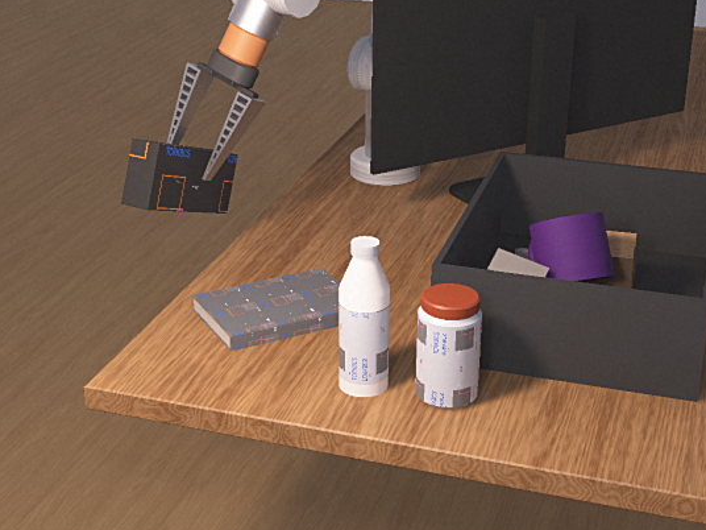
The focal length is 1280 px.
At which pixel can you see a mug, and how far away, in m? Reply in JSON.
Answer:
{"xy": [572, 247], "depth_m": 1.475}

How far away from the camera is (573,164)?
5.694 ft

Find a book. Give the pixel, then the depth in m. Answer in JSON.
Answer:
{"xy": [271, 309], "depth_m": 1.542}

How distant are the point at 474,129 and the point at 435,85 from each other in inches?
4.15

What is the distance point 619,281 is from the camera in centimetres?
159.9

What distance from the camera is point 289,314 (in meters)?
1.529

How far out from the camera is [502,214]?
5.889 ft

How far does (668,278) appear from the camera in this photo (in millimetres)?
1670

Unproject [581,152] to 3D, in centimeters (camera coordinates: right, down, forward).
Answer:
(38.0, -18.7, 212.7)

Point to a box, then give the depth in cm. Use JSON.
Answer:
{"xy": [175, 178], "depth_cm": 158.5}

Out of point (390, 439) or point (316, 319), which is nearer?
point (390, 439)

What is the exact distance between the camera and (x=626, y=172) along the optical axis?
1718 mm

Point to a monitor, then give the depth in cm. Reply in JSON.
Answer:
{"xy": [524, 40], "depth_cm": 182.0}

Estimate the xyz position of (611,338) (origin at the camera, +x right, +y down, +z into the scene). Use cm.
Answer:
(28.1, 7.9, 139.0)

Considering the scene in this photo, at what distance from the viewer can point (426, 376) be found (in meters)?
1.359

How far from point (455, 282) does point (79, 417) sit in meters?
1.494

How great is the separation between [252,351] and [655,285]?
0.538m

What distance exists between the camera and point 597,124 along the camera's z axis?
6.413 ft

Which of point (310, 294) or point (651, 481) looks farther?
point (310, 294)

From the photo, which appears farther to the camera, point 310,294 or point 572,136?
point 572,136

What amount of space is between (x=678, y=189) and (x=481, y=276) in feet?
1.426
